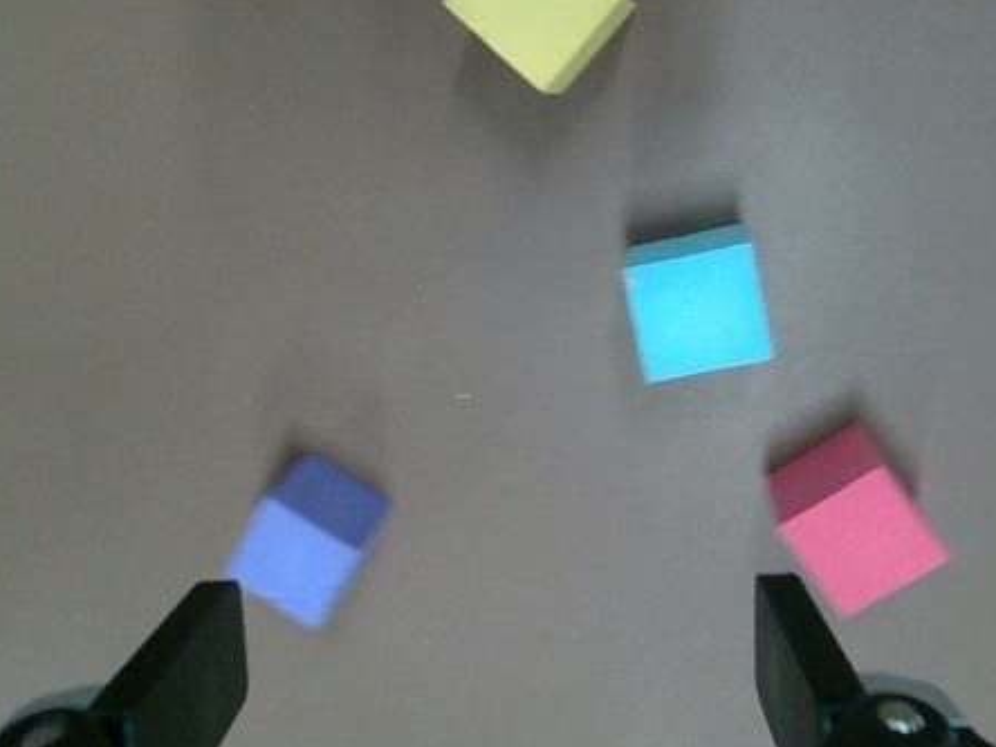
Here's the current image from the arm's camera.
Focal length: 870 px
Along the approach direction, how far is the light blue foam cube at column 312, row 530 past the fingertips? -> 0.290 metres
How far away is the light blue block at column 692, row 288 from the hand's fingertips? -> 0.261 metres
how far do I still have to push forward to be even with the pink block at column 851, row 523 -> 0.246 metres
The pink block at column 851, row 523, left or right of the fingertips, and how much? -> 0.155 metres right
How far laterally do the gripper fingers have to travel to be aligned with the light blue foam cube at column 312, row 530? -> 0.119 metres left
